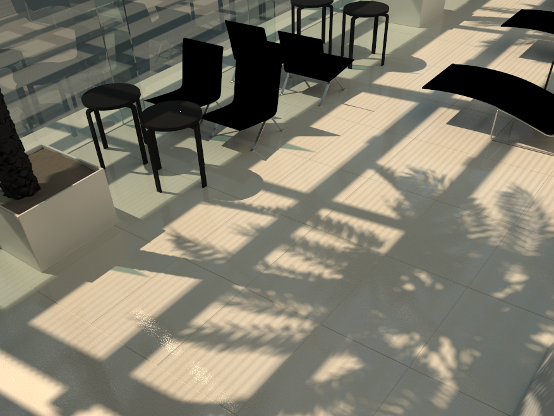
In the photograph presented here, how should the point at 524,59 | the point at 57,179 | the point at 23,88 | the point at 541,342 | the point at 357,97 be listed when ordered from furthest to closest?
the point at 524,59 → the point at 357,97 → the point at 23,88 → the point at 57,179 → the point at 541,342

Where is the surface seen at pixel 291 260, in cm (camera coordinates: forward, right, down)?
(530, 14, 50)

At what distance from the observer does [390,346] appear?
434 centimetres

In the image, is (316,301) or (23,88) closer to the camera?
(316,301)

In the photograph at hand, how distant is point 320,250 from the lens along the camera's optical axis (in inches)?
213

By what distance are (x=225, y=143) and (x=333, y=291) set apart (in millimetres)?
3096

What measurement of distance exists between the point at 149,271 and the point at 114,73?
10.9 ft

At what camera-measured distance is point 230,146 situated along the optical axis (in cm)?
725

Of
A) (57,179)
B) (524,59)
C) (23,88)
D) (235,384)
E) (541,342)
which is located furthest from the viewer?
(524,59)

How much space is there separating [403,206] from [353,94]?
2889 millimetres

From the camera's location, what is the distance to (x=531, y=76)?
343 inches

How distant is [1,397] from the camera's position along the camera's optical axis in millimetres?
4004

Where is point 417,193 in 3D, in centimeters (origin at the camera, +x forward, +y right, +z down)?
(621, 153, -15)

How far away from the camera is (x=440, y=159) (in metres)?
6.80

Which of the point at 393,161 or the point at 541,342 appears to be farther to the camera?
the point at 393,161

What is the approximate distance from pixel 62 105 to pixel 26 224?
2.47m

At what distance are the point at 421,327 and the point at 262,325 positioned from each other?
4.35 ft

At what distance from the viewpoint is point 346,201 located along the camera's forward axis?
6.13 meters

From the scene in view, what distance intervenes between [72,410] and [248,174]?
3554 millimetres

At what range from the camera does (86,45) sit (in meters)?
7.10

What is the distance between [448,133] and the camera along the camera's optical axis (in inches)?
289

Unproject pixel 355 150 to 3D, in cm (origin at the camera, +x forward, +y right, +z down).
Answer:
(706, 96, -69)

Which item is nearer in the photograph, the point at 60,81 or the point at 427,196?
the point at 427,196
